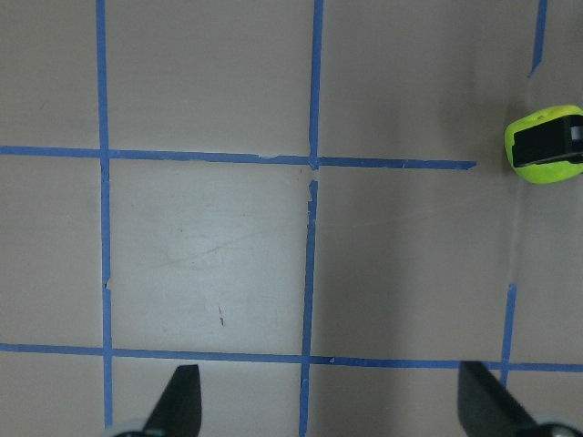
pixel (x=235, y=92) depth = 47.2 centimeters.
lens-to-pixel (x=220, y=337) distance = 50.9 centimeters.
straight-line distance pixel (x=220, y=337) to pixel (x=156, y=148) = 23.5 centimeters.
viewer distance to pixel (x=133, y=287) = 50.2 centimeters.
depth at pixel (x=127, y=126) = 47.8 centimeters.
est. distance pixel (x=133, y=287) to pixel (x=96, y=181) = 13.1 centimeters.
